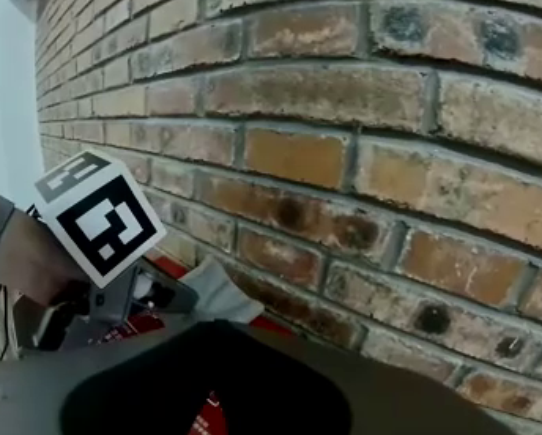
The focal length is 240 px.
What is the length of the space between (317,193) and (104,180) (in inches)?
7.32

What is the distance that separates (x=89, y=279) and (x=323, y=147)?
8.93 inches

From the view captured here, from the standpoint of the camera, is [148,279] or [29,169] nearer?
[148,279]

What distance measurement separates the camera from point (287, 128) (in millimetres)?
230

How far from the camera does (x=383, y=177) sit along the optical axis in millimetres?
201

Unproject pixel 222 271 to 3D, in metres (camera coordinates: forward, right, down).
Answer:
(0.287, -0.058, 0.068)

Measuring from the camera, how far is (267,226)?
276 millimetres

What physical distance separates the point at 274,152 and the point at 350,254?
5.03 inches

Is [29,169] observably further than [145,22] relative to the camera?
Yes

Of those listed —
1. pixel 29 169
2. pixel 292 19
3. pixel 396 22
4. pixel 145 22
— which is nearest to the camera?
pixel 396 22

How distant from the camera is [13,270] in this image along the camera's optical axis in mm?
99

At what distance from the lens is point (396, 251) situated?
0.213 metres

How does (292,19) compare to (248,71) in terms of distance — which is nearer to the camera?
(292,19)

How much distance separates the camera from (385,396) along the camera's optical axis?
0.051 metres

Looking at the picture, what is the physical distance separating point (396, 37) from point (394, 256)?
18.5cm

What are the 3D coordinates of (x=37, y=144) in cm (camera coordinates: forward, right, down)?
(78.7, -113.8, -36.7)

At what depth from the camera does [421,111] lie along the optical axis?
17.2cm

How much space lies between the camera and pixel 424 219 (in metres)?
0.194

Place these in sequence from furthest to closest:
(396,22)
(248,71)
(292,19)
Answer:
(248,71)
(292,19)
(396,22)

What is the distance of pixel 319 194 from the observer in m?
0.235

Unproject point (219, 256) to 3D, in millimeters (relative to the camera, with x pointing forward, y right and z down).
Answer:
(331, -72, 56)

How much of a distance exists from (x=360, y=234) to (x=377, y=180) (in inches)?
2.06

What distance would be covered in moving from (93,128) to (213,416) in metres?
0.598
